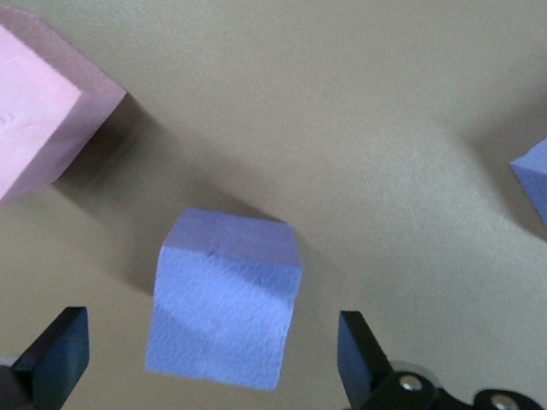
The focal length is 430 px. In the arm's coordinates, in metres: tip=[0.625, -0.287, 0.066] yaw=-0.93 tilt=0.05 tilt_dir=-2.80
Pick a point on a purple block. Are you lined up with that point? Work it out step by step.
Purple block: at (229, 270)
Going straight down, the gripper lands at: (216, 314)
Error right in the image ≈ 0.005 m
Error up in the image ≈ 0.019 m
Image right, in the arm's axes = (cos(yaw), sin(yaw)) = (cos(-0.93), sin(-0.93)) = (0.598, -0.802)
Image up, in the arm's axes = (-sin(yaw), cos(yaw)) = (0.802, 0.598)
Move = error right × image right + error up × image up = 0.005 × (0.598, -0.802) + 0.019 × (0.802, 0.598) = (0.018, 0.007) m
Goal = tip + move = (0.625, -0.287) + (0.018, 0.007) = (0.643, -0.280) m
Length of the move = √(0.018² + 0.007²) = 0.019 m
Lined up (within 0.02 m)? 0.019 < 0.02, so yes
